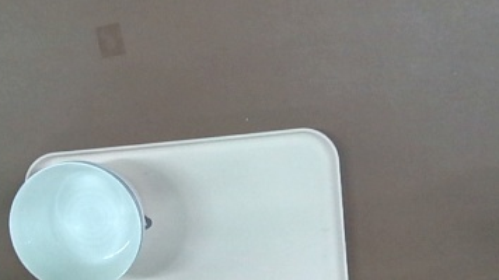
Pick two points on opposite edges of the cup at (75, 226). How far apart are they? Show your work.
True size ≈ 12.0 cm
Edge pixels: (10, 226), (145, 226)
Size in the image = 145 − 10 = 135 px
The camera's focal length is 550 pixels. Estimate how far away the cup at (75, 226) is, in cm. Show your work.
Depth = focal length × true size ÷ size in the image = 550 × 12.0 ÷ 135 = 48.9 cm
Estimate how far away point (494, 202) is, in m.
0.533
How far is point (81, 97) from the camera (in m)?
0.526
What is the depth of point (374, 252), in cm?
54.3
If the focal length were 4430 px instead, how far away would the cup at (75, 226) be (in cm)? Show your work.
Depth = focal length × true size ÷ size in the image = 4430 × 12.0 ÷ 135 = 393.8 cm
